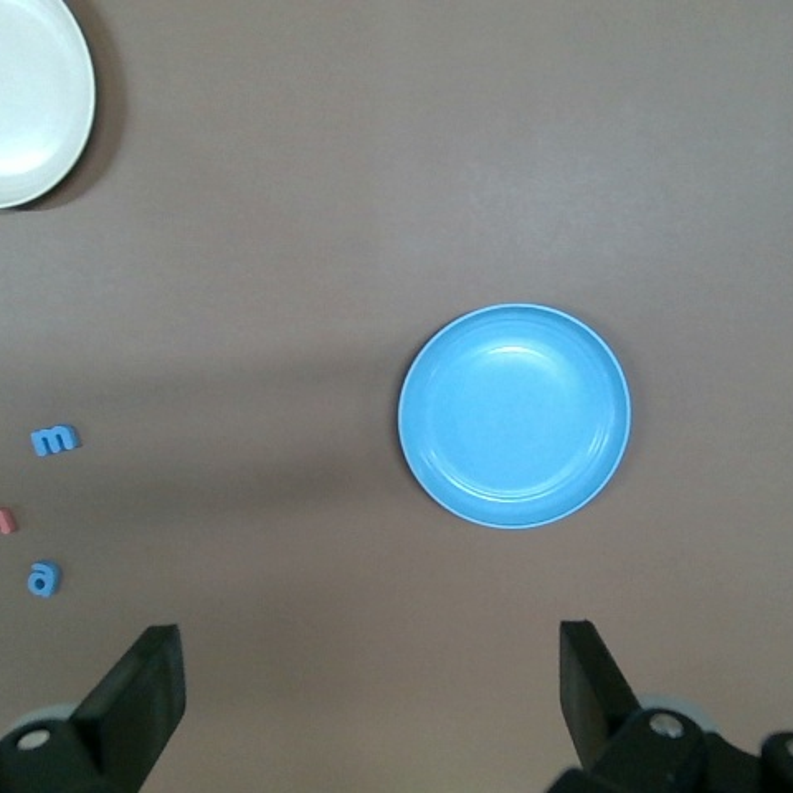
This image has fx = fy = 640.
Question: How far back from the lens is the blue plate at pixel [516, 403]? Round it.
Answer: About 57 cm.

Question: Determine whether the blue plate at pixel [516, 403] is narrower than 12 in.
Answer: Yep

